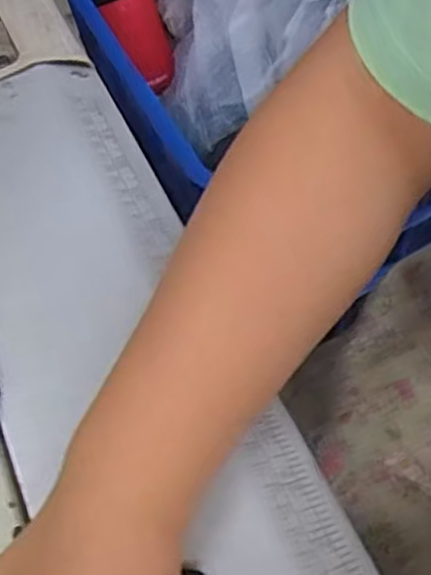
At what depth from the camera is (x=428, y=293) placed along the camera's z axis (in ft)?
1.646

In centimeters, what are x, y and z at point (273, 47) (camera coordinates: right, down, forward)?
(5.8, -23.7, 70.1)

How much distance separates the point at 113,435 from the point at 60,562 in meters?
0.045

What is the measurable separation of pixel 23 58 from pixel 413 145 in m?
0.268

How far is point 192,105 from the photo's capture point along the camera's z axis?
27.86 inches

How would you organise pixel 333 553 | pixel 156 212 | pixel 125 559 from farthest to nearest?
pixel 156 212 > pixel 333 553 > pixel 125 559

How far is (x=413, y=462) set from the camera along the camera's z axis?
45.4cm

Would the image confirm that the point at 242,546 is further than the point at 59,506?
Yes

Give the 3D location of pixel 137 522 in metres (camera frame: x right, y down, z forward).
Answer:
(-0.027, 0.081, 0.262)

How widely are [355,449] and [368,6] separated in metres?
0.280

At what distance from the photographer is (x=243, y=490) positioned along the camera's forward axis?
0.316 metres

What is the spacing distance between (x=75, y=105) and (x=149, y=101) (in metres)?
0.200

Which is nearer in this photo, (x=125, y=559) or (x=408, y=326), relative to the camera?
(x=125, y=559)

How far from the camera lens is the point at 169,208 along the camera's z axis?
41.4 centimetres

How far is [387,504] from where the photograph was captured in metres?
0.469

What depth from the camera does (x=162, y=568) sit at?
26.3 centimetres

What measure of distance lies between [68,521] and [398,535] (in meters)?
0.277

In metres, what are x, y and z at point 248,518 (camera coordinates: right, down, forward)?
(0.014, 0.094, 0.311)

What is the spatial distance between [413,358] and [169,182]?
0.232 m

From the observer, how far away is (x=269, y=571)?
302 millimetres

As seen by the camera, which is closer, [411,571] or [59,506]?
[59,506]

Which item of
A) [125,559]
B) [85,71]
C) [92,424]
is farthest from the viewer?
[85,71]

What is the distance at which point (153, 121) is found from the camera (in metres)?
0.619
